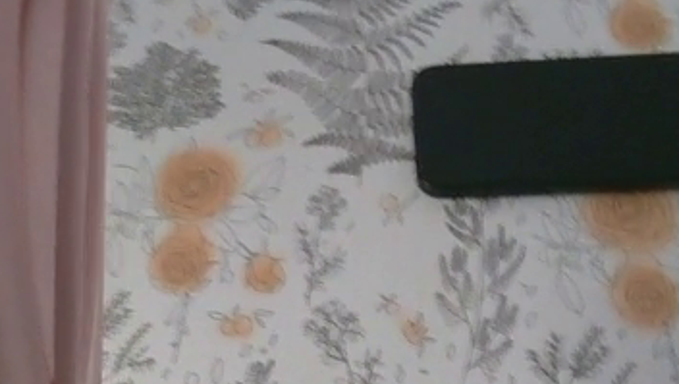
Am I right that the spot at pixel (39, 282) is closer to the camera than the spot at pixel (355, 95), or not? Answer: Yep
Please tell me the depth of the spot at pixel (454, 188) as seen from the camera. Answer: ~14.9 inches
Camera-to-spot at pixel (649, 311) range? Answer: ~13.9 inches
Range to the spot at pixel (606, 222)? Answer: ~14.7 inches
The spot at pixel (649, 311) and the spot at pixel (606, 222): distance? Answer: ~1.7 inches
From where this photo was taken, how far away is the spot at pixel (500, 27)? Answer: ~17.0 inches
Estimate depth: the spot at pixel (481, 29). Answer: ~17.0 inches
